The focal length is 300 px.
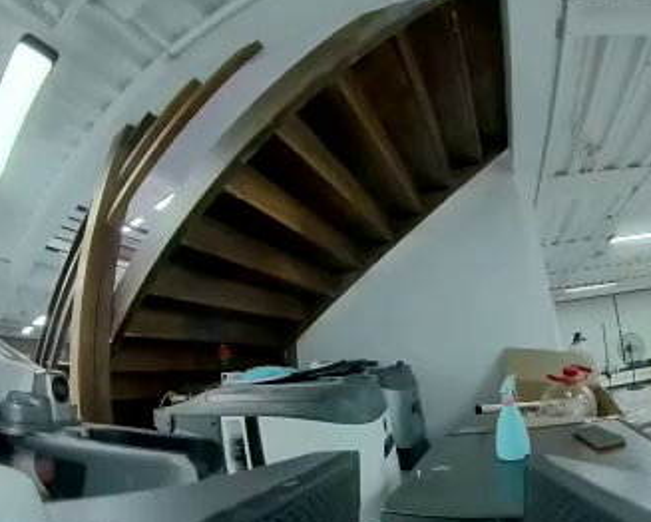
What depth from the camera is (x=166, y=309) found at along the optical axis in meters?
1.604

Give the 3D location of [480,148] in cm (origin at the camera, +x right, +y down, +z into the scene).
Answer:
(96.2, -78.4, 175.7)

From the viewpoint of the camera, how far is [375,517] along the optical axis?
2.020 feet

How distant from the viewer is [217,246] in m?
1.410

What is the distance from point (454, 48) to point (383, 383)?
1.613 meters

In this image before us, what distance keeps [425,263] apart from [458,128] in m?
0.907

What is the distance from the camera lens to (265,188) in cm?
141.1

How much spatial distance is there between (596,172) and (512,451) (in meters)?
2.860

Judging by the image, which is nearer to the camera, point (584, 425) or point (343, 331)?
point (584, 425)

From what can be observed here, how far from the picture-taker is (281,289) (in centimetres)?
205.2

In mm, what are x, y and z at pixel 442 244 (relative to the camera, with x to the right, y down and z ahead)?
(787, -132, 1952)

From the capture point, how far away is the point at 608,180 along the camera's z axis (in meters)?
1.985

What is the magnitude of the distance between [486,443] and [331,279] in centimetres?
163.9

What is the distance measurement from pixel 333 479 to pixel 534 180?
2551 millimetres

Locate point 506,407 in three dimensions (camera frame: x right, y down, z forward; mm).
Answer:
(408, 349, 559)

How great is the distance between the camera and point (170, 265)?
1.440 meters

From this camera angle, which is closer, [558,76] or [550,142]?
[558,76]

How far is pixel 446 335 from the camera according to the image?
1784 millimetres

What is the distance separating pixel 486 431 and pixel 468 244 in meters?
1.388

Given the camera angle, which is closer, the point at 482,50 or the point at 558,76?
the point at 558,76

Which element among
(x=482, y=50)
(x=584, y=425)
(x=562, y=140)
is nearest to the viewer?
(x=584, y=425)

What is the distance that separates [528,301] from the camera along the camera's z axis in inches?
64.73

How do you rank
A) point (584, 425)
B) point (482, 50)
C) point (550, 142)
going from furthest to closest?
point (550, 142) → point (482, 50) → point (584, 425)
